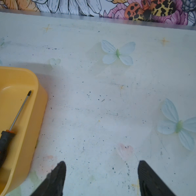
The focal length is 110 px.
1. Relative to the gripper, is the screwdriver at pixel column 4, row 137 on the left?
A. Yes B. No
A
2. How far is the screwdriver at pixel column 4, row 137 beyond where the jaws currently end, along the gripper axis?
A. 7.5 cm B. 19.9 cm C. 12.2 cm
C
